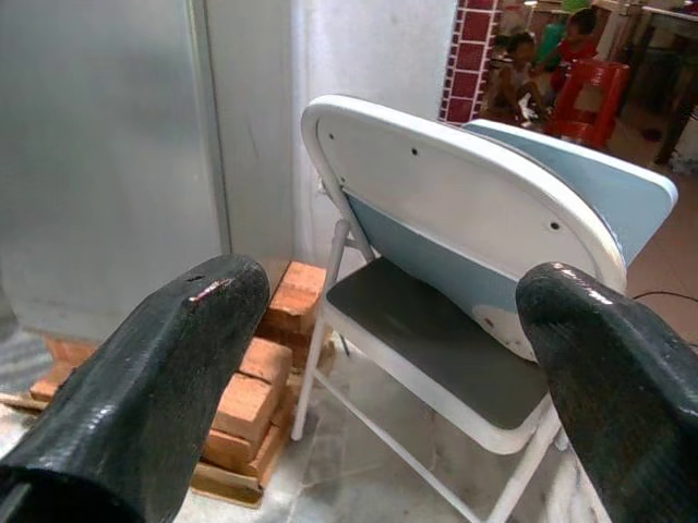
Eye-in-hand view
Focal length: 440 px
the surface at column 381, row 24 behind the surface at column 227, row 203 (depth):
19.8 cm
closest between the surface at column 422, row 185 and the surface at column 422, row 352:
The surface at column 422, row 185
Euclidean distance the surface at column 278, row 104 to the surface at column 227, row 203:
30.8 cm
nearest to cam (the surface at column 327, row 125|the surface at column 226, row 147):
The surface at column 327, row 125
